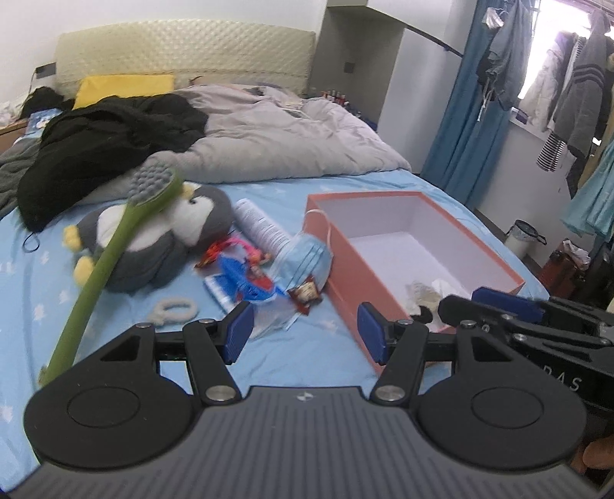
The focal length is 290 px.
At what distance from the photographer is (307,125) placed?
3.553 feet

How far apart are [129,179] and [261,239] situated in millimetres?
372

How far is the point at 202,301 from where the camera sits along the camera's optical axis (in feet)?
1.43

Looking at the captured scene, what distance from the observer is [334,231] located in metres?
0.46

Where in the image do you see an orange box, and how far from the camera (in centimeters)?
[347, 265], 43.4 centimeters

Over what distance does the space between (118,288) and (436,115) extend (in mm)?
2546

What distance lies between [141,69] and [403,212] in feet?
5.83

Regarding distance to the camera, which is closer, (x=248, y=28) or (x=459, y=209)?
(x=459, y=209)

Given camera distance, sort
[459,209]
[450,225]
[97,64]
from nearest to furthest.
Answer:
1. [450,225]
2. [459,209]
3. [97,64]

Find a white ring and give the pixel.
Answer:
(173, 311)

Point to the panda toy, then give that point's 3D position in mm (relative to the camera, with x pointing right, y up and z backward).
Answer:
(422, 313), at (192, -119, -438)

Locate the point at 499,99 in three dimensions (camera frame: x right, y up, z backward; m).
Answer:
(1.018, 0.747, -1.127)

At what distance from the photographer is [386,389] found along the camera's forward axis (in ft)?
0.20

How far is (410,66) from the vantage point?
172.8 centimetres

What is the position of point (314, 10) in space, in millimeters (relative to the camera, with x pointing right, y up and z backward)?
(60, 1704, -1620)

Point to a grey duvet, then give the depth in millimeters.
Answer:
(288, 142), 793 millimeters

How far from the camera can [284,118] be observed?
3.387 ft

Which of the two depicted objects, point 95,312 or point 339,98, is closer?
point 95,312

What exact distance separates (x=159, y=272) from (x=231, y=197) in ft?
1.03

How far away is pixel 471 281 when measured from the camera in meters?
0.55

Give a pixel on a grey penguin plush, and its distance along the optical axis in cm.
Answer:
(161, 238), 43.1 cm

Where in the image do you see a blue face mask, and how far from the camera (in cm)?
(307, 261), 49.5 cm

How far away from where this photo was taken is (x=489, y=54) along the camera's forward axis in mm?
1049
